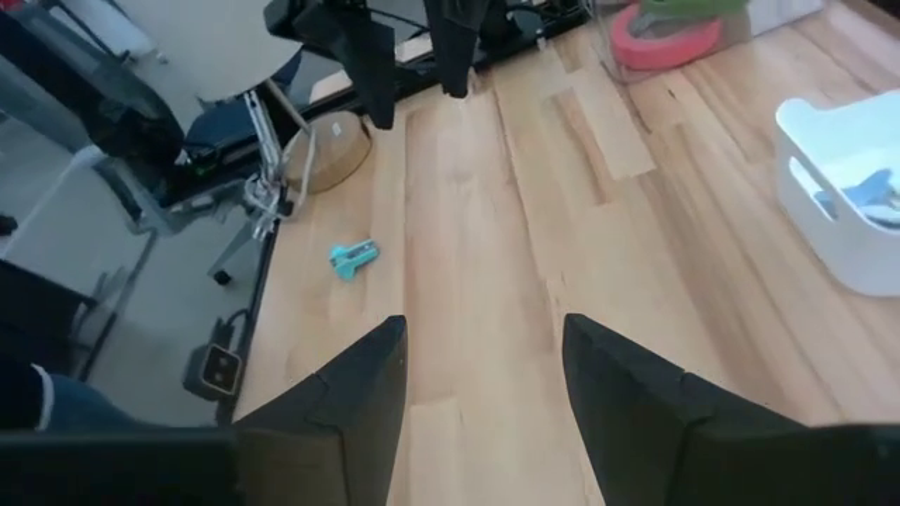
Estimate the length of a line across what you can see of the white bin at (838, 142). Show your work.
Physical size ≈ 12.9 cm
Edges: (838, 108), (838, 279)
Size in the image = 279 - 108 = 171 px
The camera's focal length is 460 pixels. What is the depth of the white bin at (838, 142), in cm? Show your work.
Depth = focal length * physical size / size in the image = 460 * 12.9 / 171 = 34.7 cm
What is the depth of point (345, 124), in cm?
67.1
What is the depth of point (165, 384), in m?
1.845
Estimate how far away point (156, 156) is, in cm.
77.4
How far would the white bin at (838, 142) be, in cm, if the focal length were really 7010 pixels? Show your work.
Depth = focal length * physical size / size in the image = 7010 * 12.9 / 171 = 528.8 cm
